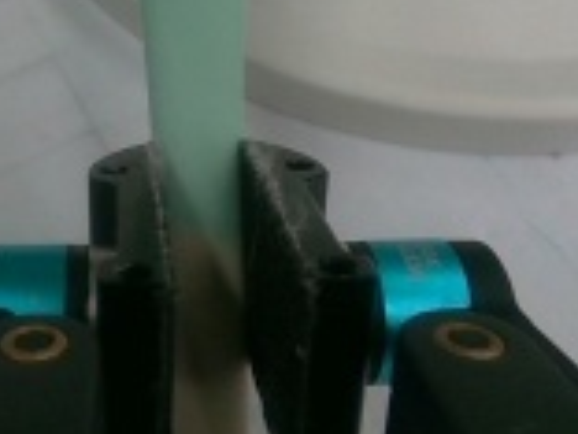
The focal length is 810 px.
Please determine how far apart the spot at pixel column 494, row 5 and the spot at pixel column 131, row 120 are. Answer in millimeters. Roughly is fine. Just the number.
69
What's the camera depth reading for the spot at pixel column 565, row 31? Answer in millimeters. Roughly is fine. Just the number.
153
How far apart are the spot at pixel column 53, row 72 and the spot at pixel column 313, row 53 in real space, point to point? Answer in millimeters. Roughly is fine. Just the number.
51
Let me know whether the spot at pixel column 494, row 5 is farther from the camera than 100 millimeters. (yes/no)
yes
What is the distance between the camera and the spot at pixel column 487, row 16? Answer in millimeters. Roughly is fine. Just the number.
153
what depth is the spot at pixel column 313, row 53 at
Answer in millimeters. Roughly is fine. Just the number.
147
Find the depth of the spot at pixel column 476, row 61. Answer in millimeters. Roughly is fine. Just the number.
149
